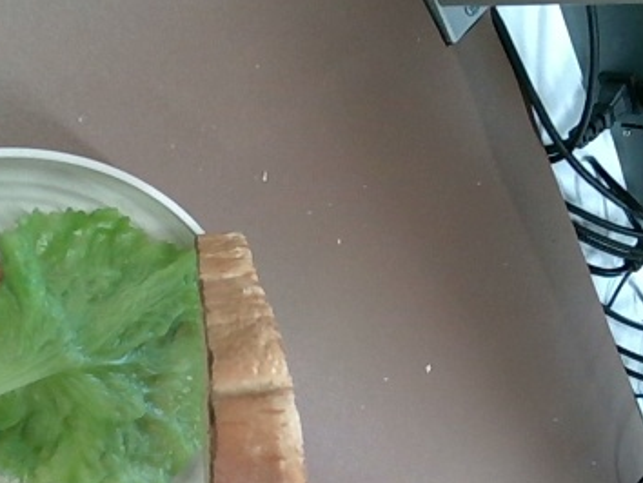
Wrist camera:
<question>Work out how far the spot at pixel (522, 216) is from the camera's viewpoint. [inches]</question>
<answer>17.9in</answer>
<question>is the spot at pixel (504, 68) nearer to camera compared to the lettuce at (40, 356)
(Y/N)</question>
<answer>N</answer>
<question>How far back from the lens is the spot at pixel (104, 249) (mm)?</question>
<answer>255mm</answer>
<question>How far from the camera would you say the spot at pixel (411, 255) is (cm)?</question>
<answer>39.8cm</answer>
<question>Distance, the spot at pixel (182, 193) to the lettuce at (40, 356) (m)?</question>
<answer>0.100m</answer>
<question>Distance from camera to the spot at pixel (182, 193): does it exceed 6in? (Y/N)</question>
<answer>Y</answer>
